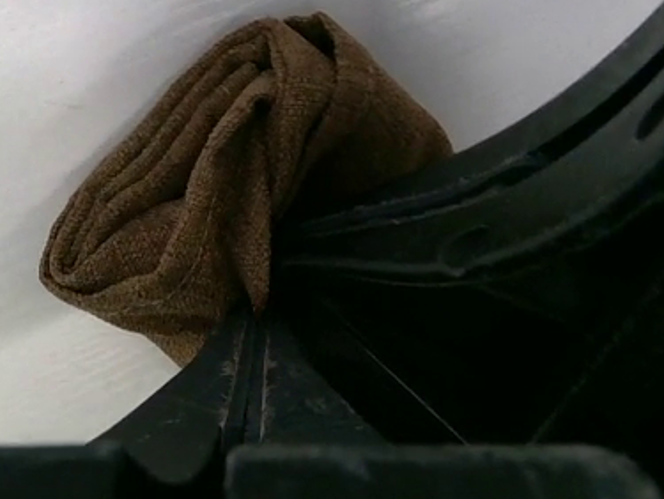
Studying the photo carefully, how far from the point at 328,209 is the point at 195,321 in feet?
0.121

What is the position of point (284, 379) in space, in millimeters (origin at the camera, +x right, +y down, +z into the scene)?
(-7, 19, 100)

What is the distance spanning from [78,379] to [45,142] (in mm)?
64

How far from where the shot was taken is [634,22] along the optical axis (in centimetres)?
18.9

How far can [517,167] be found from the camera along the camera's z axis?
0.106m

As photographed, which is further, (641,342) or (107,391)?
(107,391)

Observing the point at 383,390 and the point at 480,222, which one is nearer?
the point at 480,222

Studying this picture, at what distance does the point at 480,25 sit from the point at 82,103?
0.096 meters

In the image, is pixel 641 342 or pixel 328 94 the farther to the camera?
pixel 328 94

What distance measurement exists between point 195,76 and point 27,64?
3.3 cm

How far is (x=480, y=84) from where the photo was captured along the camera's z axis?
179 mm

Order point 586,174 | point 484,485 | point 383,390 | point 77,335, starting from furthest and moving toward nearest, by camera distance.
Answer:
point 77,335 → point 383,390 → point 586,174 → point 484,485

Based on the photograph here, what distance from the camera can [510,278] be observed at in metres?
0.101

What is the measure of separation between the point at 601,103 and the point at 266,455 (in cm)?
8.0

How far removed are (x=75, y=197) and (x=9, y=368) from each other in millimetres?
49

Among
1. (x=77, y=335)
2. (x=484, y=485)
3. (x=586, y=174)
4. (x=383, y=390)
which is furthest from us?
(x=77, y=335)

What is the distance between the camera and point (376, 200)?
13.3cm

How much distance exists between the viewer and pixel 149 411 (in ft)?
0.290

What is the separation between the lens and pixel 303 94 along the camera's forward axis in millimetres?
133

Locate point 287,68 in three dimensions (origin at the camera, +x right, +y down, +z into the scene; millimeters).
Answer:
(-9, -35, 133)

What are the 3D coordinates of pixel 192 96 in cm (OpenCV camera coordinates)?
(-2.9, -3.2, 14.2)

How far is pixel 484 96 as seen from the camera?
0.593ft

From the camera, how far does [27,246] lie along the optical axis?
0.151 m
